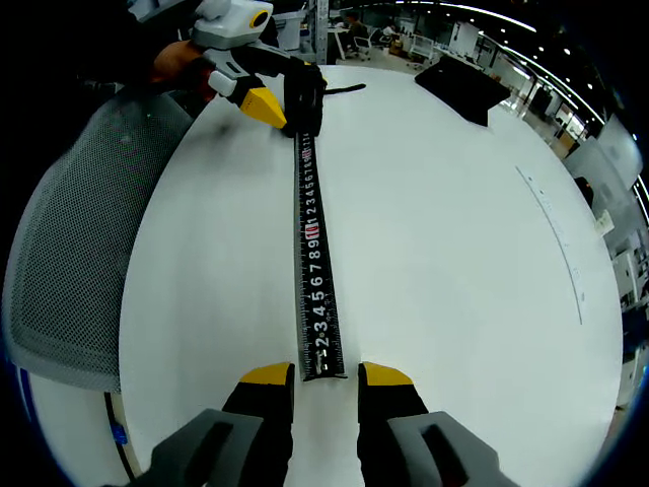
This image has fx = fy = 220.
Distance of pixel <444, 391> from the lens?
122 millimeters.

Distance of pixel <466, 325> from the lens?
143 millimeters.

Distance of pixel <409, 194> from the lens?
193 millimeters.

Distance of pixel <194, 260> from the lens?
160 millimeters.

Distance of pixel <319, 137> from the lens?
228 millimeters.

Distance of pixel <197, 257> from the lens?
161 millimeters.

